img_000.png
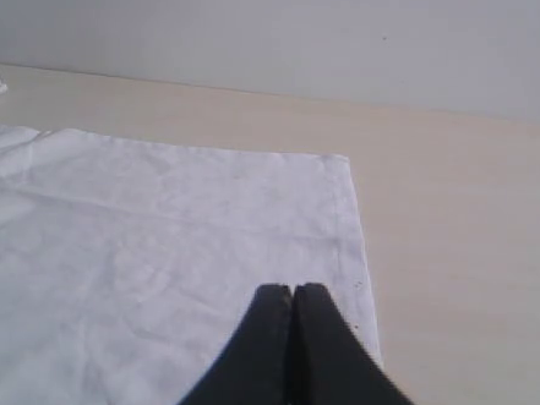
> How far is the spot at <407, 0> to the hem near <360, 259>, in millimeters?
303
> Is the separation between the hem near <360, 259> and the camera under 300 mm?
no
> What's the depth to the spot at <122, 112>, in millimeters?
605
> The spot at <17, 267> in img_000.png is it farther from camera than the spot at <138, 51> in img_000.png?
no
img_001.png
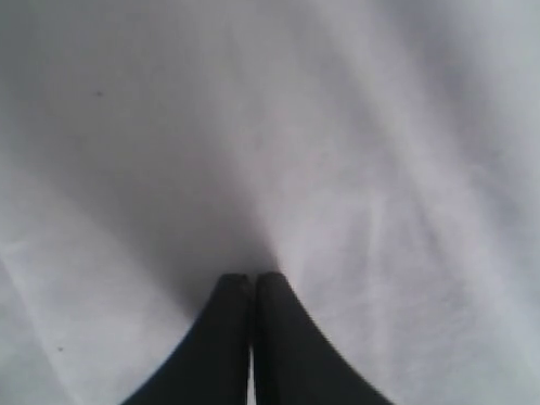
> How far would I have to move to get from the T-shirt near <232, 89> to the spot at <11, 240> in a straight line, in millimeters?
59
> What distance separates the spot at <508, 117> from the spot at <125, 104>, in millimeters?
79
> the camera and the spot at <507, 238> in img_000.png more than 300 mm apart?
yes
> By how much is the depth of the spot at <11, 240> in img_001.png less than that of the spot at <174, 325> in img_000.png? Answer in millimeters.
259
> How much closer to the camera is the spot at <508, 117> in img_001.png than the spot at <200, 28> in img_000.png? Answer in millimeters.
527
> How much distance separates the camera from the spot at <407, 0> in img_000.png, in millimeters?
602
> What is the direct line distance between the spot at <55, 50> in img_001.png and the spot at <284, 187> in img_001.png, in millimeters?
55
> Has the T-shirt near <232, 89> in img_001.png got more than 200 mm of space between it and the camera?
no
